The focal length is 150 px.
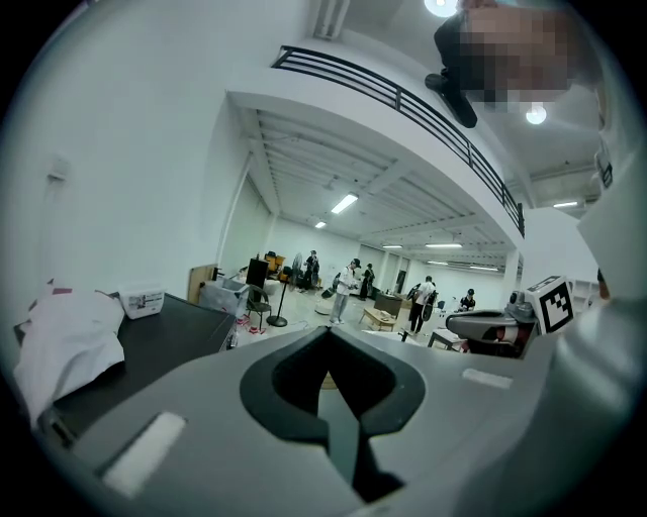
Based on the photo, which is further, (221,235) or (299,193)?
(299,193)

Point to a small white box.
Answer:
(142, 302)

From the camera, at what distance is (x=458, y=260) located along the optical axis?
13.269 ft

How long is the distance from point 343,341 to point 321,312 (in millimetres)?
4048

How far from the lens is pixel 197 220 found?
1.242 metres

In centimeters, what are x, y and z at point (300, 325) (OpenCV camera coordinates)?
(-48.2, 142.2, 290.0)

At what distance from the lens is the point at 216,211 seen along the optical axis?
61.91 inches

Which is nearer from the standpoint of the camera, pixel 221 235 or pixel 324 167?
pixel 221 235

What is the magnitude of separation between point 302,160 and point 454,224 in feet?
10.510

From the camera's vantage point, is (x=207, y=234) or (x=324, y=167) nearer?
(x=207, y=234)

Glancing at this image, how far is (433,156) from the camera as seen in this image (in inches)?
49.14

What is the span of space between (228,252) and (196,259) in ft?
4.318

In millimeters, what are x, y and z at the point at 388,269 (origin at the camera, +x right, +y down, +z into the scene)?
(2083, 455, 4768)

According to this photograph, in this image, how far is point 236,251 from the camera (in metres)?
2.973

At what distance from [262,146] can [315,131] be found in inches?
38.08

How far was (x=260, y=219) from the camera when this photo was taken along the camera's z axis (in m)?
4.177

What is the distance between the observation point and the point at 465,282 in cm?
395.7

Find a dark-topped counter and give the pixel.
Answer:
(166, 338)

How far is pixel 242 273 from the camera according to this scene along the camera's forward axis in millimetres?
3619
